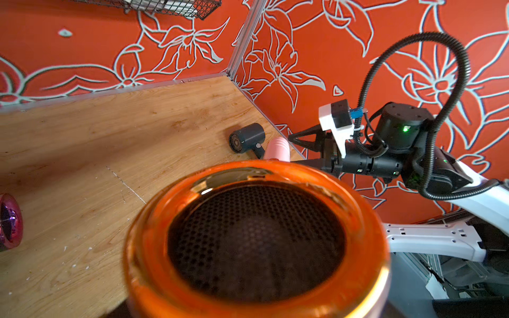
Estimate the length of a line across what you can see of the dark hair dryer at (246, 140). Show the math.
Physical span ≈ 11.2 cm
Endpoints: (228, 139), (264, 141)
Apparent span = √((264 − 228)² + (141 − 139)²) = 36 px
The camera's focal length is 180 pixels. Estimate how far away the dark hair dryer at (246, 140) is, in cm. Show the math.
Distance from the camera = focal length × physical span ÷ apparent span = 180 × 11.2 ÷ 36 = 56.0 cm
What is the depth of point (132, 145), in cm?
37.9
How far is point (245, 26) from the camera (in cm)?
66.8
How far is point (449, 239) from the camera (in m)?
0.332
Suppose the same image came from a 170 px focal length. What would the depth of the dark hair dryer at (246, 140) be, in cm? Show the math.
Distance from the camera = focal length × physical span ÷ apparent span = 170 × 11.2 ÷ 36 = 52.9 cm
